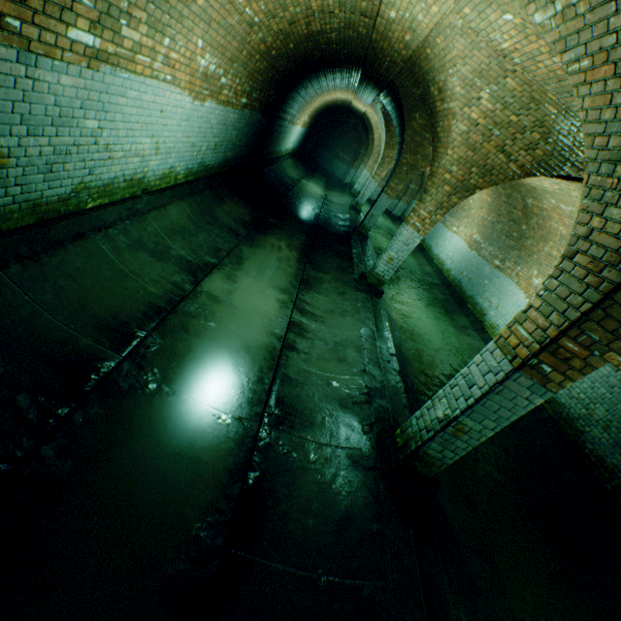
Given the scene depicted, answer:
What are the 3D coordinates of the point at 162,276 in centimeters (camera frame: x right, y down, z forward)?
(-219, -51, 461)

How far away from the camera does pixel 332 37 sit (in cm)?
688

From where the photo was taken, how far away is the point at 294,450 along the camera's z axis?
3479mm

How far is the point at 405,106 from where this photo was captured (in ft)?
29.8

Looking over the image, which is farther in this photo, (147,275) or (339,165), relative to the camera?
(339,165)

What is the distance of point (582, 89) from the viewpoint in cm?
254

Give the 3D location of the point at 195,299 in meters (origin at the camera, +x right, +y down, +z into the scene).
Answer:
(-1.80, -0.17, 4.85)

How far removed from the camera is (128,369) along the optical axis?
3.36 m

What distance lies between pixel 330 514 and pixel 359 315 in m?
4.00

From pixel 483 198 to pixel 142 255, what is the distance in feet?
46.2

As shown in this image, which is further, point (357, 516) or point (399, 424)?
point (399, 424)

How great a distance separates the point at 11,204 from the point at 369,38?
7222 mm

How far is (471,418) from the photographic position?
2980mm

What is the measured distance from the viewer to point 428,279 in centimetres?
1434

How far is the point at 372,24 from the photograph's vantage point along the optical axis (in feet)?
19.0

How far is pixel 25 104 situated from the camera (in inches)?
99.0

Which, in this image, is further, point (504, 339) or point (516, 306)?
point (516, 306)

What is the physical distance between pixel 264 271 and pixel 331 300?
162cm

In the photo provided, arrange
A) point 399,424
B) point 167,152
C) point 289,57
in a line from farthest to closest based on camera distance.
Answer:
1. point 289,57
2. point 167,152
3. point 399,424

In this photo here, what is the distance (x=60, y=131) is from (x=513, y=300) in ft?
37.5

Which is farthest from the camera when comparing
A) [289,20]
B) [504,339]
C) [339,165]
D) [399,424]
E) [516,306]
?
[339,165]

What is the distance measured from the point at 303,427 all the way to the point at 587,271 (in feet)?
10.3

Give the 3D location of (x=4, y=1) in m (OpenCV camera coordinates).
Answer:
(-1.99, -2.00, 2.01)
